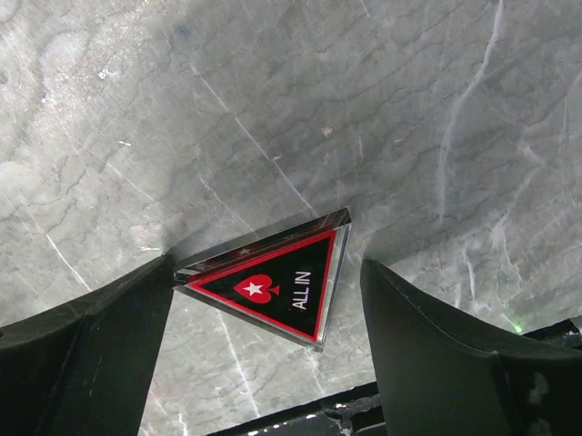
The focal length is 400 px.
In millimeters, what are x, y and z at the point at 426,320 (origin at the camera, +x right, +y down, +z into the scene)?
(30, 22, 87)

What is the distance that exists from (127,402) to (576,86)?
0.154m

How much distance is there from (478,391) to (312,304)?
0.095 meters

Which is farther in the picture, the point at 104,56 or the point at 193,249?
the point at 193,249

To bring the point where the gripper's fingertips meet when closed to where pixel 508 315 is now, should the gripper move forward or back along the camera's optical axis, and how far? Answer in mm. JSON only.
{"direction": "forward", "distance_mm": 21}

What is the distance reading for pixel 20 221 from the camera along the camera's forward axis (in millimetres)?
139

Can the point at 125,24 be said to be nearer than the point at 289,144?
Yes

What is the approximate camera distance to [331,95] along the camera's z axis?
11.4 centimetres

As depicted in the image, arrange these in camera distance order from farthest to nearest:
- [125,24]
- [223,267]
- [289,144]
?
1. [223,267]
2. [289,144]
3. [125,24]

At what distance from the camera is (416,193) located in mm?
133

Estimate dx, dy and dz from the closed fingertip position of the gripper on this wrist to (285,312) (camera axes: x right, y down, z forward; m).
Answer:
(0.008, 0.020, 0.008)

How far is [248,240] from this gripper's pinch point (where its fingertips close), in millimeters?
12

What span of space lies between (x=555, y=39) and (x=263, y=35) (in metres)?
0.078

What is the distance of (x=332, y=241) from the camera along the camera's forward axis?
0.443 ft

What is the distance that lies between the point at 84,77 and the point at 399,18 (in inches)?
3.47

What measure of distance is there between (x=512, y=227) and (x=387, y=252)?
4.5 cm

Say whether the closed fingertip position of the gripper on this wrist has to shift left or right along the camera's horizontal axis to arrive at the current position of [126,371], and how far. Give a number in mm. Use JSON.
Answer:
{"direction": "left", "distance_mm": 34}

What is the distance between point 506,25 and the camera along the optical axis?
0.104 metres

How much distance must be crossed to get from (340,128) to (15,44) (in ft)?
0.307

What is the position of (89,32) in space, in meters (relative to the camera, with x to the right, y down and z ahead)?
(-0.054, -0.050, 0.103)

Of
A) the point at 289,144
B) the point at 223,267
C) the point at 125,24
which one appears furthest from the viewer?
the point at 223,267

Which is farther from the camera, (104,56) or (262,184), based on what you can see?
(262,184)

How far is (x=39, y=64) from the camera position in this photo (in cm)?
10.7

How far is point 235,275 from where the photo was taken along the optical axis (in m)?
0.145

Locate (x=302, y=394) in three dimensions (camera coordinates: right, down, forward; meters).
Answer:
(0.006, 0.092, 0.205)

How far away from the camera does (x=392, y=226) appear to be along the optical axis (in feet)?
0.465

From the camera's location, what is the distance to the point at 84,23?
102 mm
